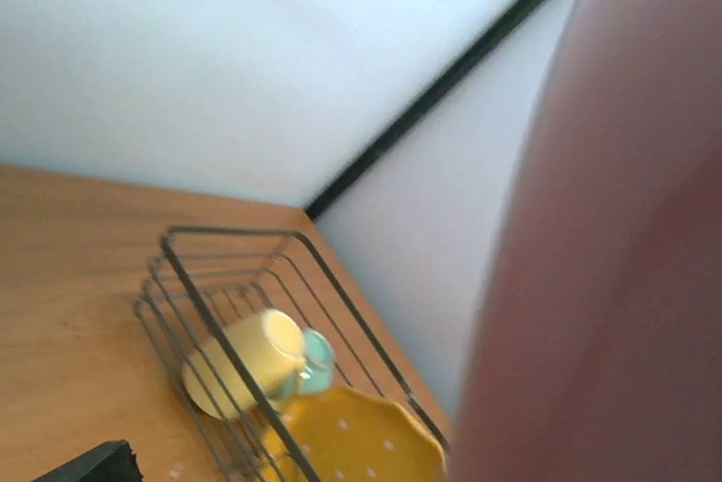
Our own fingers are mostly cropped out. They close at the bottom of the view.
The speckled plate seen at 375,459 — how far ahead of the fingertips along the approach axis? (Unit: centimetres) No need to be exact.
26 centimetres.
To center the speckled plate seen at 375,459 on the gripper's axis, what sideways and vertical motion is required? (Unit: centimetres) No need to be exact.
Right by 1 centimetre; down by 24 centimetres.
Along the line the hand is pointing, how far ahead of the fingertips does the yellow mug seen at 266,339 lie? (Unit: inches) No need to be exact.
13 inches.
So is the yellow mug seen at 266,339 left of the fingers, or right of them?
Left.
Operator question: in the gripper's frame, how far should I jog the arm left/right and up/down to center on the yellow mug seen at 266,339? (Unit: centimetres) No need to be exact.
The gripper should go 9 centimetres to the left and 16 centimetres down.
